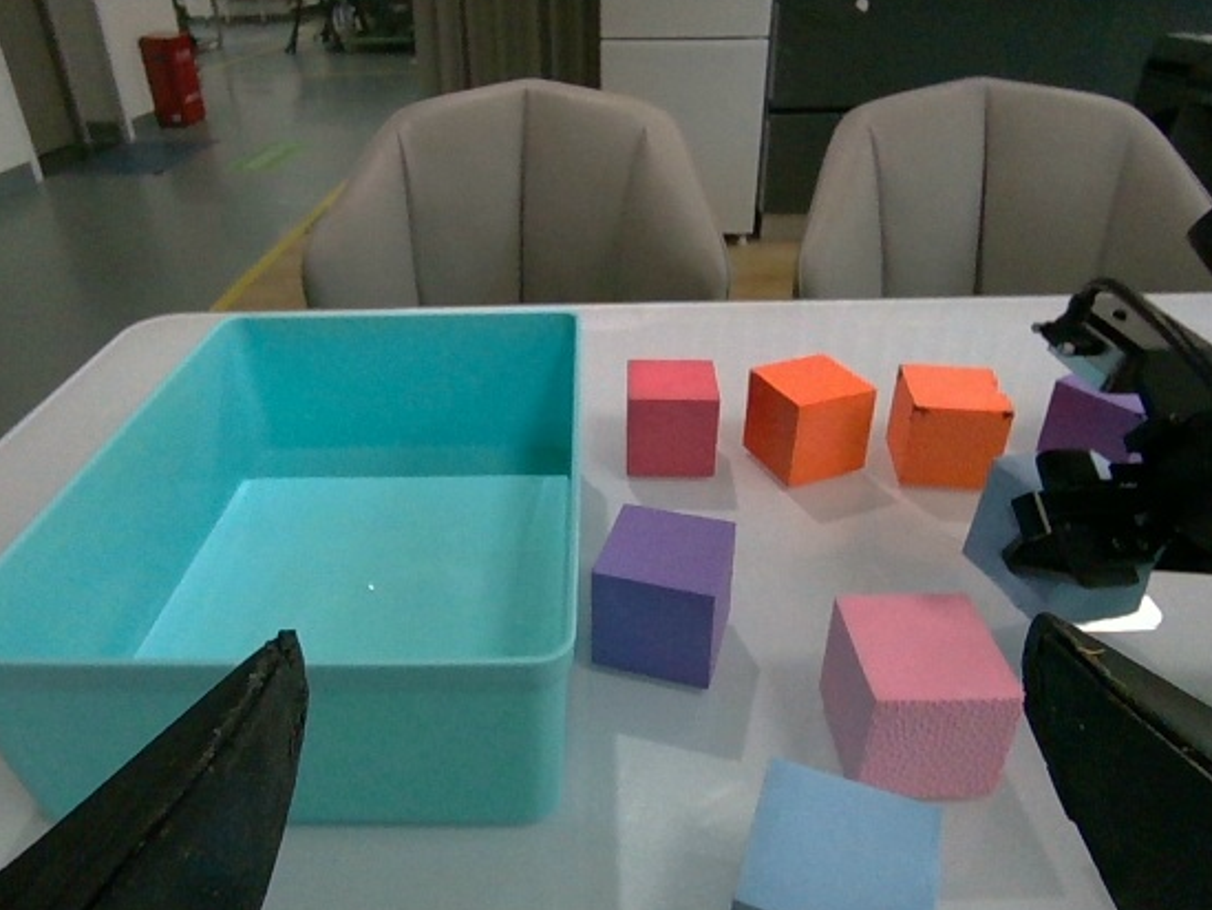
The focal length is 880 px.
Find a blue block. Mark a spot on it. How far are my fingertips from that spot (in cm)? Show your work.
Where the fingertips would meet: pixel (638, 624), depth ≈ 10.2 cm
Blue block: pixel (842, 873), depth ≈ 27.7 cm
Forward = object depth - fingertip depth = 27.7 - 10.2 = 17.5 cm
Right of the fingertips ≈ 8.0 cm
Down from the fingertips ≈ 11.6 cm
Distance = √(forward² + right² + down²) = √(17.5² + 8.0² + 11.6²) = 22.5 cm
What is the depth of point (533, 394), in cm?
59.7
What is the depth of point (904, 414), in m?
0.56
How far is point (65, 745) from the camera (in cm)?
33.3
